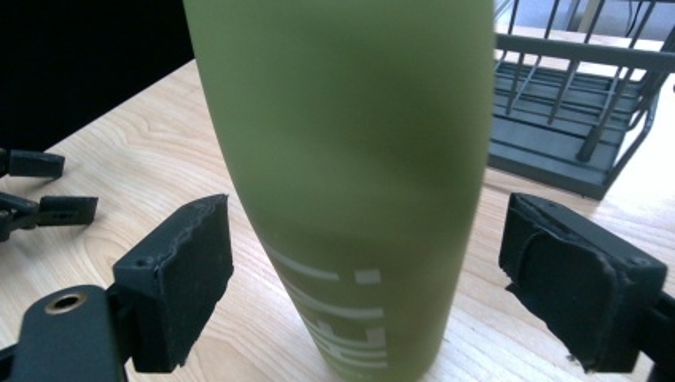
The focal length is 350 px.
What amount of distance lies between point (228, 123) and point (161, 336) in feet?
0.14

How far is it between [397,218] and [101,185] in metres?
0.35

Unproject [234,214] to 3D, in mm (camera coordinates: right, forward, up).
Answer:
(-83, 281, -19)

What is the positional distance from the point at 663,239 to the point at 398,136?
24.4 centimetres

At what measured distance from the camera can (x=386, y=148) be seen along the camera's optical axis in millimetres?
64

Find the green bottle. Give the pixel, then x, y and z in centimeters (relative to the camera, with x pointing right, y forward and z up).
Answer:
[351, 182], at (0.3, 6.8, 0.2)

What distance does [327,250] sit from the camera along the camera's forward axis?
0.262 feet

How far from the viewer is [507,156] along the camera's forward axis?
25.8 centimetres

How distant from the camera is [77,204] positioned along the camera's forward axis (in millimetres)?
274

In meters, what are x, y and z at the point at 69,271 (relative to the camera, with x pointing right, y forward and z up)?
(-0.208, 0.267, -0.063)

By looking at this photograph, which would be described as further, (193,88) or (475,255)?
(193,88)

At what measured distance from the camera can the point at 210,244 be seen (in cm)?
8.1

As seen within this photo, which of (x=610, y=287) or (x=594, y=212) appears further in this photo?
(x=594, y=212)

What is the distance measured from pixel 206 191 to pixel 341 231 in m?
0.26

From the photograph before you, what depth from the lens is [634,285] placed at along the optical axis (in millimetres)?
60

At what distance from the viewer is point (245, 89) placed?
0.06 meters

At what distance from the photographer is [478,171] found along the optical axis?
3.20 inches

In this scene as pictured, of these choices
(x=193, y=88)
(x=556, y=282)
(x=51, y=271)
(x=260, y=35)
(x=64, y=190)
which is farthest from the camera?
(x=193, y=88)
